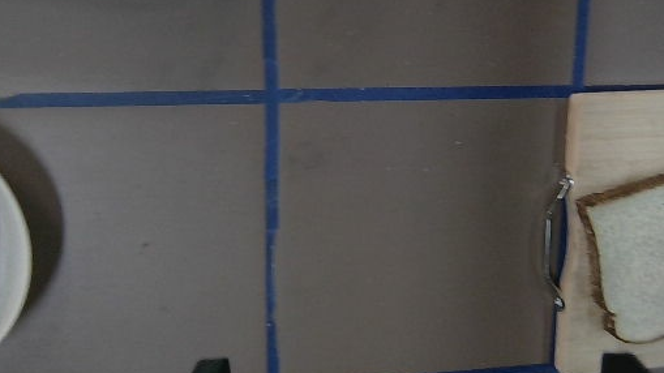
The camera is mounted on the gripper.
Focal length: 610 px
1. Is the plate seen at (5,257) sitting left or right of the fingertips?
Left.
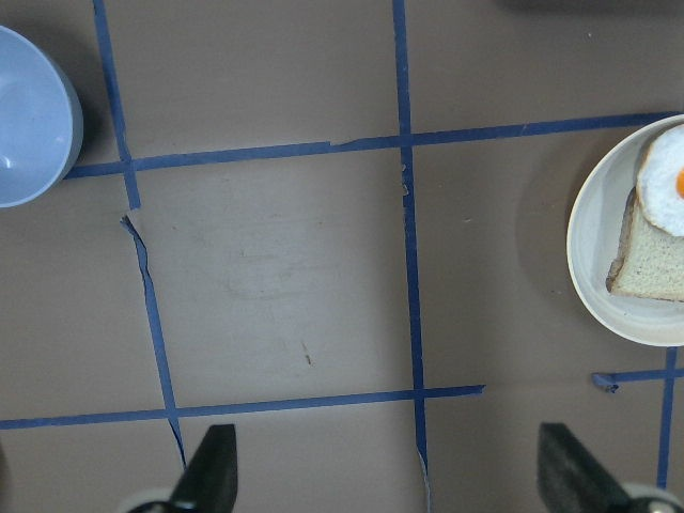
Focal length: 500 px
2. Is the plate seen at (647,321) sitting left or right of the fingertips?
Right.
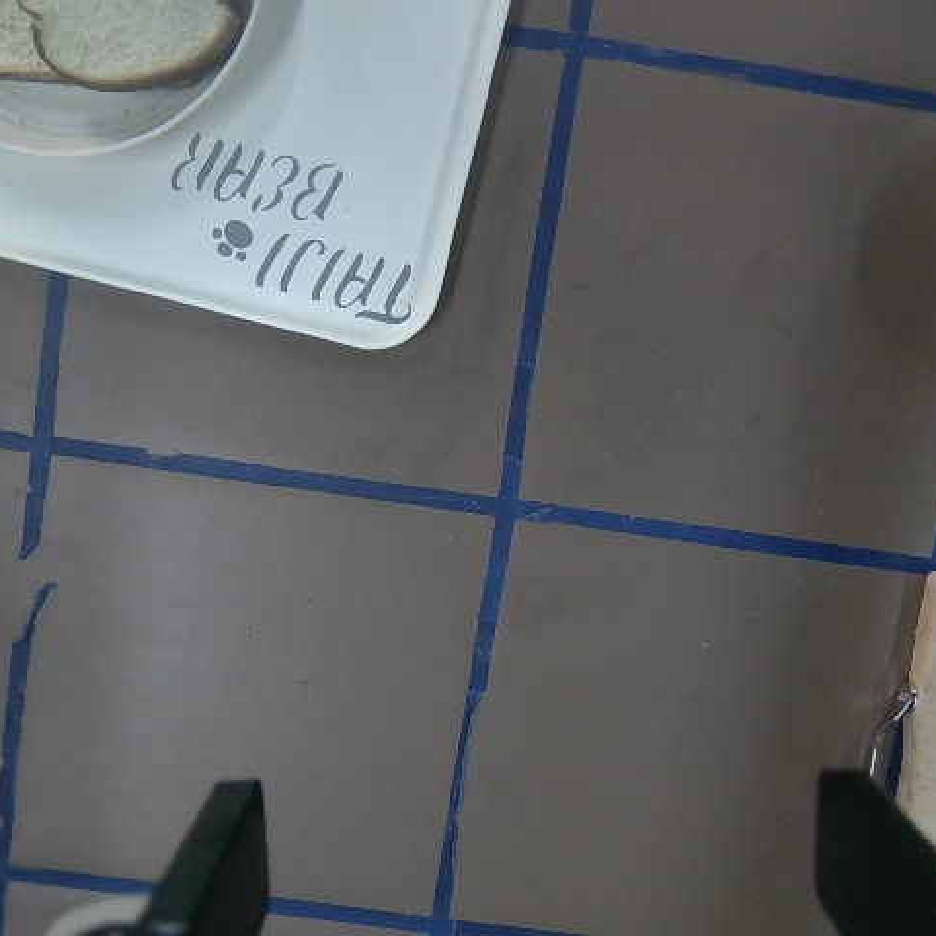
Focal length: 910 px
3. Is the plate seen at (38,117) sitting left or right of the fingertips?
Left.
